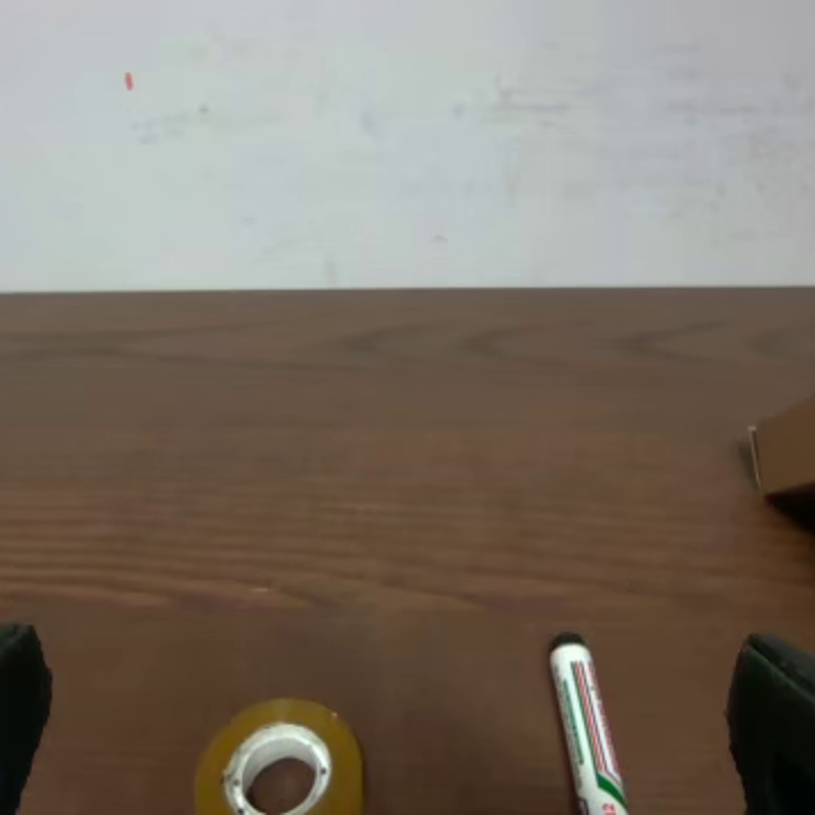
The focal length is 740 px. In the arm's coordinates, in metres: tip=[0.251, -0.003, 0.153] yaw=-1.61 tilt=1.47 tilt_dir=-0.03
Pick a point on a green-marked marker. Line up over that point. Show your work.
Green-marked marker: pixel (582, 725)
Where the gripper would land: below the image
Error right in the image ≈ 0.066 m
Error up in the image ≈ 0.096 m
Image right, in the arm's axes = (cos(yaw), sin(yaw)) = (cos(-1.61), sin(-1.61)) = (-0.039, -0.999)
Image up, in the arm's axes = (-sin(yaw), cos(yaw)) = (0.999, -0.039)
Move = error right × image right + error up × image up = 0.066 × (-0.039, -0.999) + 0.096 × (0.999, -0.039) = (0.093, -0.070) m
Goal = tip + move = (0.251, -0.003) + (0.093, -0.070) = (0.344, -0.073) m
Distance to move = √(0.093² + (-0.070)²) = 0.116 m
Lined up before the move (within 0.02 m)? 0.116 ≥ 0.02, so no
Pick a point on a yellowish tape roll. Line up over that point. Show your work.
Yellowish tape roll: pixel (286, 764)
Where the gripper would land: below the image
Error right in the image ≈ -0.038 m
Error up in the image ≈ 0.091 m
Image right, in the arm's axes = (cos(yaw), sin(yaw)) = (cos(-1.61), sin(-1.61)) = (-0.039, -0.999)
Image up, in the arm's axes = (-sin(yaw), cos(yaw)) = (0.999, -0.039)
Move = error right × image right + error up × image up = -0.038 × (-0.039, -0.999) + 0.091 × (0.999, -0.039) = (0.092, 0.034) m
Goal = tip + move = (0.251, -0.003) + (0.092, 0.034) = (0.343, 0.031) m
Distance to move = √(0.092² + 0.034²) = 0.098 m
Lined up before the move (within 0.02 m)? 0.098 ≥ 0.02, so no
